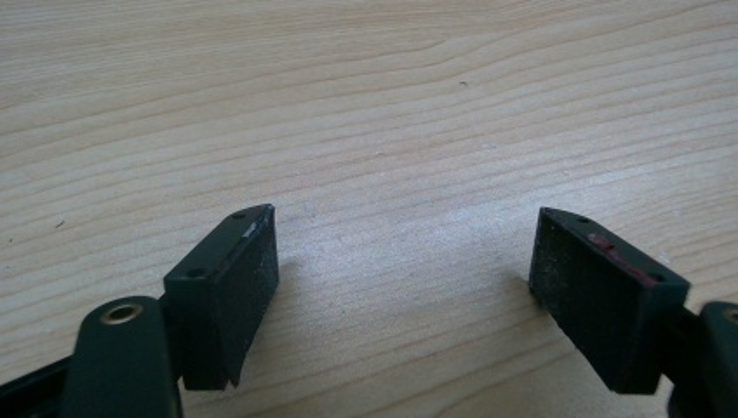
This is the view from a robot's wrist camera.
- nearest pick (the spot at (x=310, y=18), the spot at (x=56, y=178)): spot at (x=56, y=178)
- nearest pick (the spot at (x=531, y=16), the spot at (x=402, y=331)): spot at (x=402, y=331)
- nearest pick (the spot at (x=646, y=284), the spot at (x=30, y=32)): spot at (x=646, y=284)
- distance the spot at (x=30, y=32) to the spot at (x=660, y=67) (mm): 264
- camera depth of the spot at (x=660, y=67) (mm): 153
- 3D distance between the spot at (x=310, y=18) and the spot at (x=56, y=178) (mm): 116
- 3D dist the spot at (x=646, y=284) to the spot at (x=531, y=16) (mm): 147
